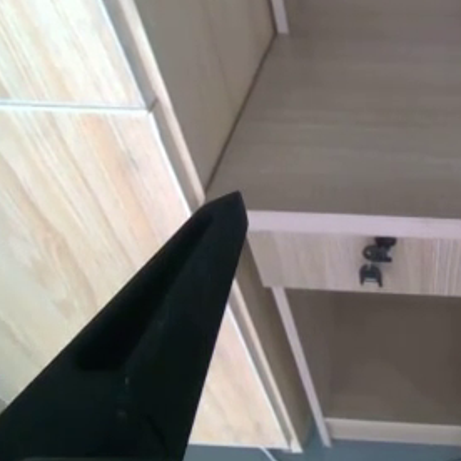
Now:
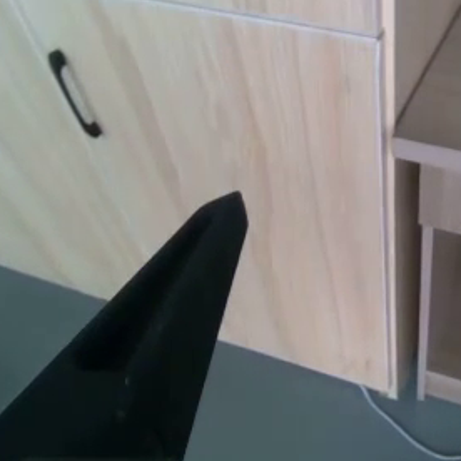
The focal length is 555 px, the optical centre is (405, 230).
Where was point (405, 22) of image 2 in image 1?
[183, 82]
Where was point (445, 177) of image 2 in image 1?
[275, 239]
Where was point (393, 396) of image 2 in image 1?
[297, 450]
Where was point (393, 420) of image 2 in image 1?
out of view
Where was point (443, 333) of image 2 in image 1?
[336, 373]
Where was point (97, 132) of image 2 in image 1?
out of view
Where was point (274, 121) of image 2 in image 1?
[63, 210]
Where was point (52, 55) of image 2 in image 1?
out of view
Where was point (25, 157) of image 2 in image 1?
out of view
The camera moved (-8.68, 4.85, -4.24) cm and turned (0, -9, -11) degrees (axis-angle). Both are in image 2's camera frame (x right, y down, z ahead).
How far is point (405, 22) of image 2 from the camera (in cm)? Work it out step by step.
In image 1: (183, 82)
Lens distortion: small
Without the rotation = (183, 82) rotated by (0, 9, 11) degrees = (309, 59)
Disparity in x = 309 − 405 = -96 px
Pixels from centre = 309 − 405 = -96 px
Depth = (focal length × move right − pixels from centre × move ahead) / disparity = (555 × (-8.68) − (-96) × (-4.24)) / (-96) = (-4817.4 − 407.04) / (-96) = -5224.44 / (-96) = 54.4 cm
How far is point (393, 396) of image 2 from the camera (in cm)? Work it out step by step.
In image 1: (297, 450)
Lens distortion: small
Without the rotation = (297, 450) rotated by (0, 9, 11) degrees = (346, 429)
Disparity in x = 346 − 393 = -47 px
Pixels from centre = 346 − 405 = -59 px
Depth = (focal length × move right − pixels from centre × move ahead) / disparity = (555 × (-8.68) − (-59) × (-4.24)) / (-47) = (-4817.4 − 250.16) / (-47) = -5067.56 / (-47) = 107.8 cm
